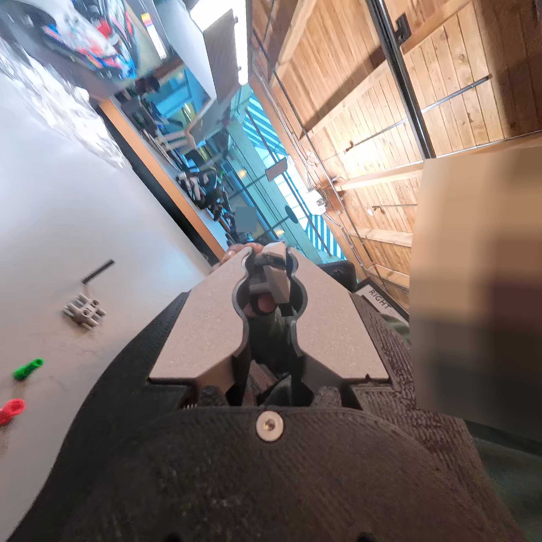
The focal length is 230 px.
<question>How far is the spot at (353, 344) from where the picture was taken? (Unit: cm) Number only.</question>
<answer>7</answer>
<question>How far is the spot at (151, 54) from where the picture was taken? (Unit: cm) Number only.</question>
<answer>52</answer>
<question>How far is the spot at (62, 211) from where the picture was taken? (Unit: cm) Number only.</question>
<answer>24</answer>
<question>How far is the spot at (225, 64) from where the picture was taken? (Unit: cm) Number only.</question>
<answer>45</answer>
<question>How far is the spot at (489, 77) from where the picture was taken? (Unit: cm) Number only.</question>
<answer>199</answer>
<question>How far is the spot at (18, 144) from where the picture was taken? (Unit: cm) Number only.</question>
<answer>24</answer>
<question>Could you estimate how far the spot at (364, 354) is from the camera? (Unit: cm) Number only.</question>
<answer>7</answer>
